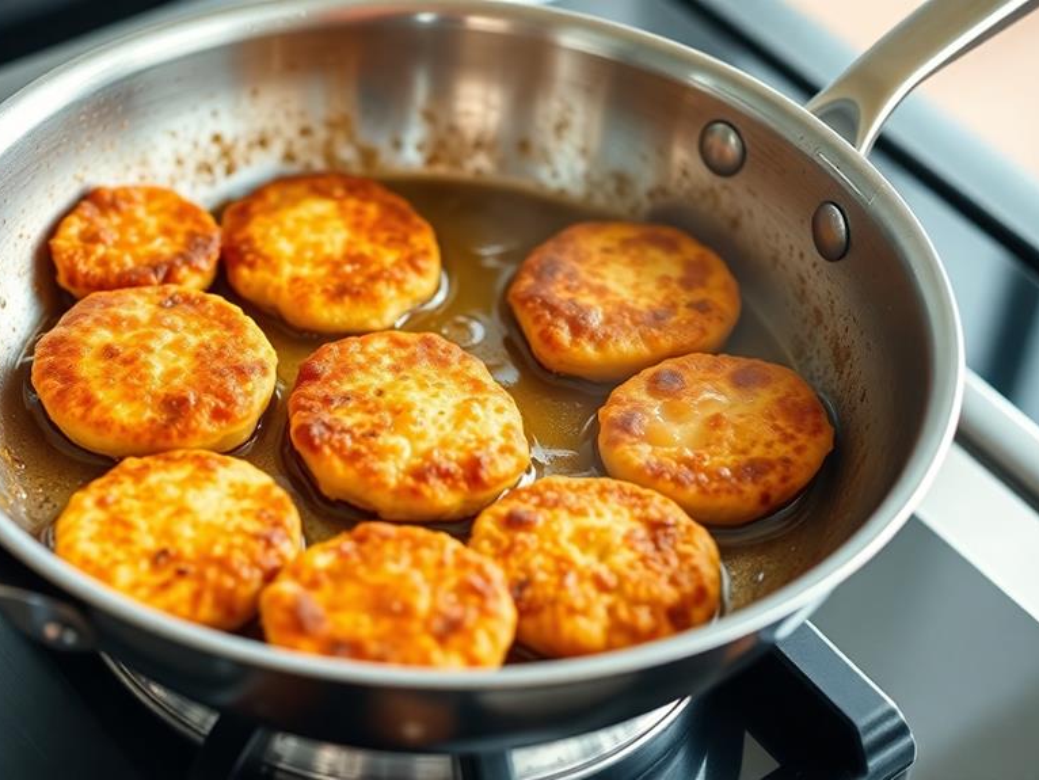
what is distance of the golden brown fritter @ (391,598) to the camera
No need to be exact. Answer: 0.58 m
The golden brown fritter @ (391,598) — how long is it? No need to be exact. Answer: 0.06 m
